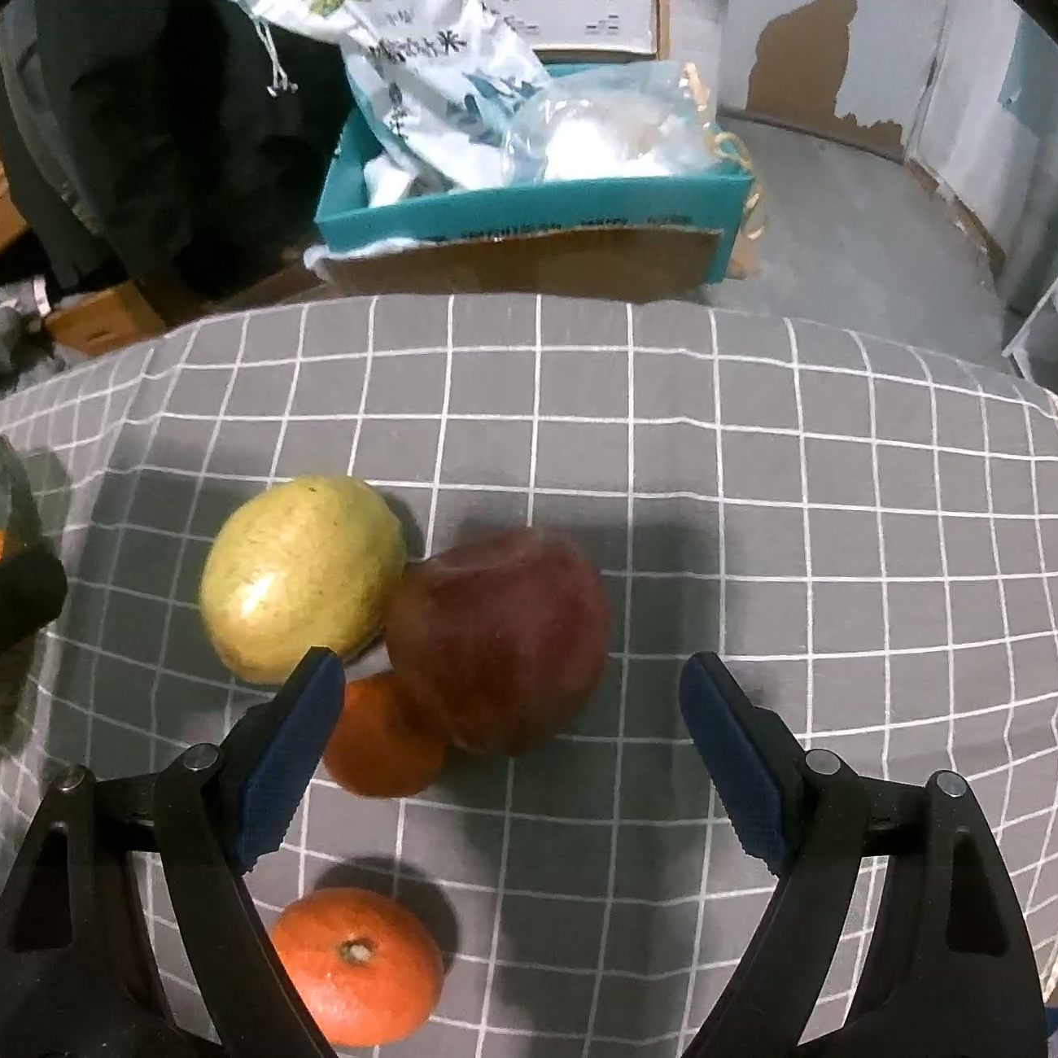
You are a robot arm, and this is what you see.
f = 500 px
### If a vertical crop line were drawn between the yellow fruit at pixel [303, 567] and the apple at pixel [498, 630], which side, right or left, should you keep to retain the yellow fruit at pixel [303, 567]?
left

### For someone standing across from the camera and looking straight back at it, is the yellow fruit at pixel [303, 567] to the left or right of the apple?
right

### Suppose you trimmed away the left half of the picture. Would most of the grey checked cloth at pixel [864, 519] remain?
yes

